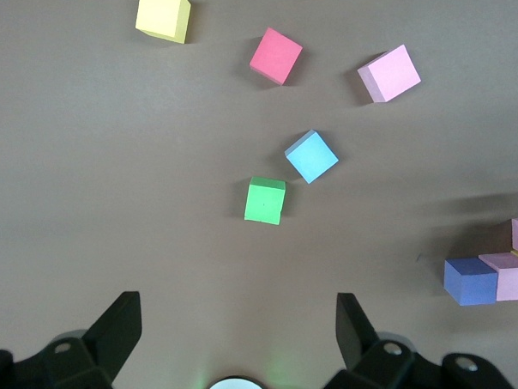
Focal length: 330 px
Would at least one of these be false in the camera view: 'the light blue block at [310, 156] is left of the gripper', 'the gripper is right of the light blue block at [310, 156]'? yes
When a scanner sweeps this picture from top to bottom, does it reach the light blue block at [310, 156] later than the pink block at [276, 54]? yes
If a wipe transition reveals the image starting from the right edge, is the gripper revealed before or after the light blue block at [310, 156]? after
